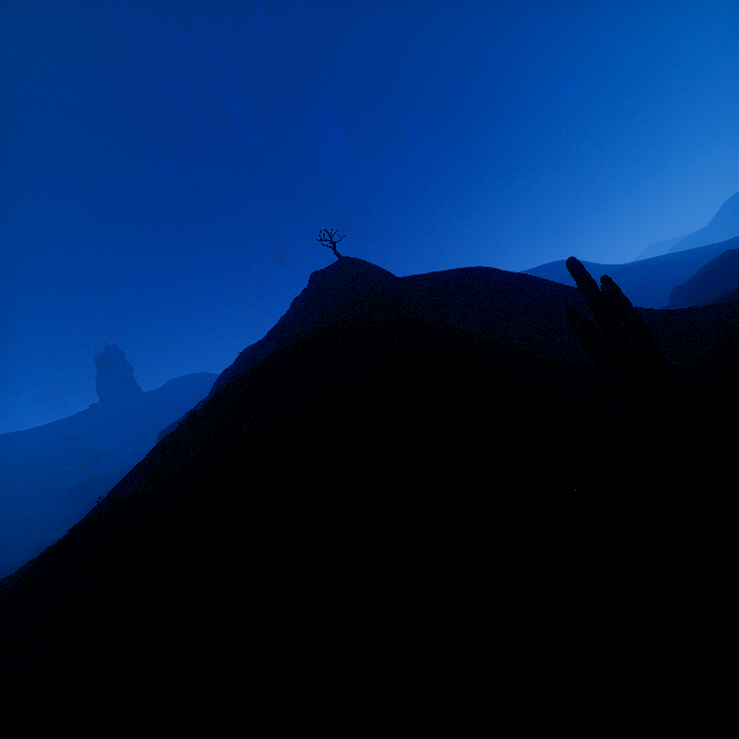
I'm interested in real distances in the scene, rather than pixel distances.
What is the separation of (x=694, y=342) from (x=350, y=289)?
77.5 feet

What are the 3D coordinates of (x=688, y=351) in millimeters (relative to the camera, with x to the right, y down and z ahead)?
(11732, -658, 13578)

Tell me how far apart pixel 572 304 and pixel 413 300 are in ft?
35.5

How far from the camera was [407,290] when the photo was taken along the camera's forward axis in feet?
82.9

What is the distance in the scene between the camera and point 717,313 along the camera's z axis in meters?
18.8

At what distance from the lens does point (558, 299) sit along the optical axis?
86.5 ft

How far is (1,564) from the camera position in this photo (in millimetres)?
69062

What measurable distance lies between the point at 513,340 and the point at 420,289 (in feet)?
30.0

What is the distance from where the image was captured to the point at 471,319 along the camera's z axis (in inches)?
997

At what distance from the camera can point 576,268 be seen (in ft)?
32.7

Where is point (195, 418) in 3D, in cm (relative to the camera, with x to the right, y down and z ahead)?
(-796, 225, 1692)

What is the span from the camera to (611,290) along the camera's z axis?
9.16 m

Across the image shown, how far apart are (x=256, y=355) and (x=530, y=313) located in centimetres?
2507

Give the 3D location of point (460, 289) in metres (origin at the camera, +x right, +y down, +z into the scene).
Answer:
(7.00, -6.20, 28.53)

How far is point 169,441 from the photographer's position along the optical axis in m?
17.2

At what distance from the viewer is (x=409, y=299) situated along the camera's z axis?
74.8ft

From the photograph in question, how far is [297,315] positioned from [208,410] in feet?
73.6
